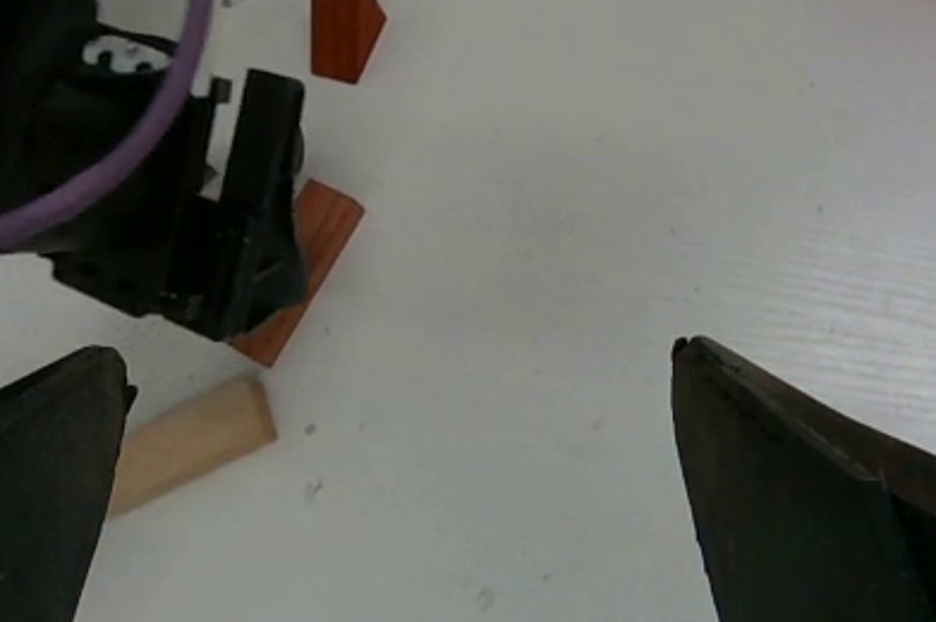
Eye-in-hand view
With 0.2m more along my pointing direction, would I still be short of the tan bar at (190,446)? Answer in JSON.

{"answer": false}

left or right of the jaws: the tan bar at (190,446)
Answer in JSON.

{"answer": "left"}

